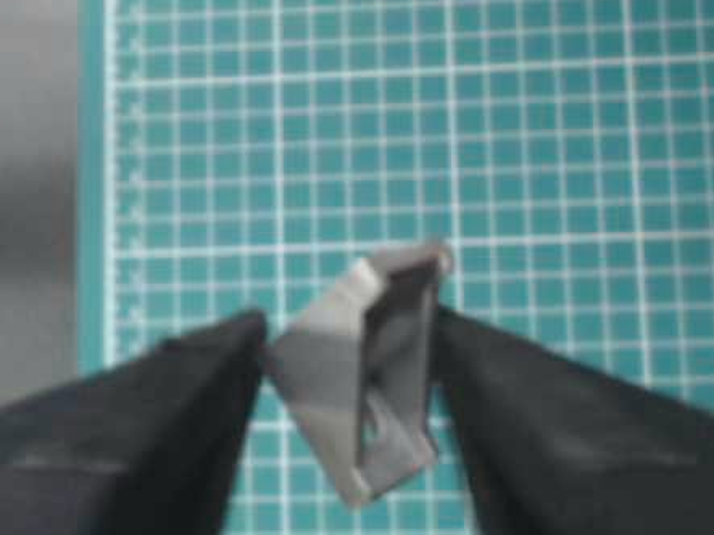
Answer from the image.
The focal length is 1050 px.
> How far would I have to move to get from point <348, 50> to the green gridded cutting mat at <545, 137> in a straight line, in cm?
Roughly 5.9 centimetres
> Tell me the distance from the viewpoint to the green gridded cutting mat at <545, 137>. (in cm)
Roughly 28.8 centimetres
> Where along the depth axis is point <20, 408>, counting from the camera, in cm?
Roughly 10.3 centimetres
